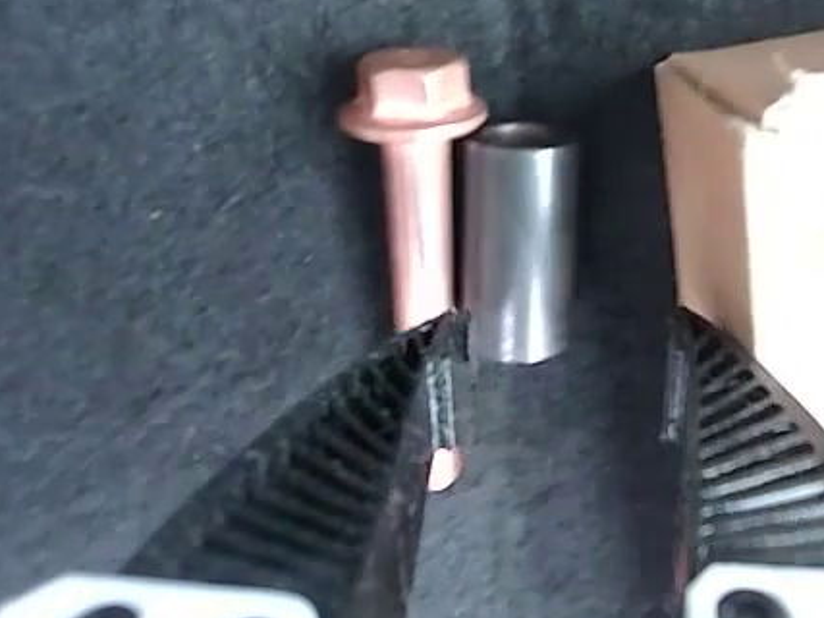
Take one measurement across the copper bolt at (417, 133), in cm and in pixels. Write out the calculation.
Physical size: about 4.0 cm
Opposite edges: (394, 49), (453, 264)
Size in the image = sqrt((453 - 394)^2 + (264 - 49)^2) = 223 px
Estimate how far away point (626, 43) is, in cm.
15.2
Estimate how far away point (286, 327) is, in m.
0.15
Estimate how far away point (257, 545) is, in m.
0.09
